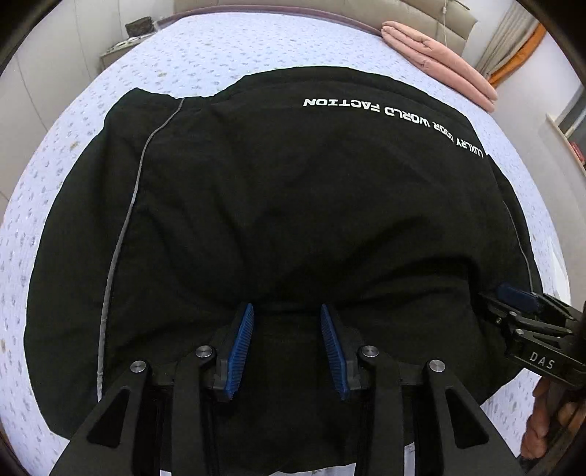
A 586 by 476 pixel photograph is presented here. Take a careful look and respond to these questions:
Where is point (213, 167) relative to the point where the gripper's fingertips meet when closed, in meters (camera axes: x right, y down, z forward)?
(-0.048, -0.090, 0.008)

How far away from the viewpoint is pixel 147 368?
0.061m

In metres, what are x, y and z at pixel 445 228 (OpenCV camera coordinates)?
(0.096, -0.013, 0.112)

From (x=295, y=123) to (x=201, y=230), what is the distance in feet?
0.306

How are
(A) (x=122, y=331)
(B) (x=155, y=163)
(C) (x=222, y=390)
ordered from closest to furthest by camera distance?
(C) (x=222, y=390) < (A) (x=122, y=331) < (B) (x=155, y=163)

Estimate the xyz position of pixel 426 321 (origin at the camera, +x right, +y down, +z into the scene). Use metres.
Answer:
(0.080, 0.041, 0.108)

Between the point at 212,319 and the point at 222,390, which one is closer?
the point at 222,390

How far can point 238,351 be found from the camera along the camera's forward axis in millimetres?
80

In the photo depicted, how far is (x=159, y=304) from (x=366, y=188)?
0.456 ft

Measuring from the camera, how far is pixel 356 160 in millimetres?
124

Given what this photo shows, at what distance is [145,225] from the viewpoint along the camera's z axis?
5.13 inches

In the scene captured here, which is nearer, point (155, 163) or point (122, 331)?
point (122, 331)

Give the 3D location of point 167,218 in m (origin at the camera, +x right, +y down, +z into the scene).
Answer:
(-0.077, -0.021, 0.131)

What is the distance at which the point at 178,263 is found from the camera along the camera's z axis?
12.6 centimetres

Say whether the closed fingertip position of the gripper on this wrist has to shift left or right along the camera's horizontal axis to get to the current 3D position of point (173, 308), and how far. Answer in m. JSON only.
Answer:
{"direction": "left", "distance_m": 0.067}

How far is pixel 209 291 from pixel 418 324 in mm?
122

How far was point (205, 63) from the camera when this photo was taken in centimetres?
33.2

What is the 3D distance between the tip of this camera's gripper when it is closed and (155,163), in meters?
0.142

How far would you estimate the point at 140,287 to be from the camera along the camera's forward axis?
4.60 inches

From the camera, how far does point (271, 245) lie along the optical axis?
0.402ft

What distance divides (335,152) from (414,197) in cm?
5.5

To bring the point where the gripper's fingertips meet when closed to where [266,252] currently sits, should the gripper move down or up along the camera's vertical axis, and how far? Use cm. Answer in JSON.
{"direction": "up", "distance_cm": 3.3}

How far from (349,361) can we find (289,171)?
10.4cm

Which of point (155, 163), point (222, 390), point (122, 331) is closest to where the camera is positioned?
point (222, 390)

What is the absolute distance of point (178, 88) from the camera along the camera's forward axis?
284 mm

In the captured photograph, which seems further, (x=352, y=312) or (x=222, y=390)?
(x=352, y=312)

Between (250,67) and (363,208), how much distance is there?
42.3cm
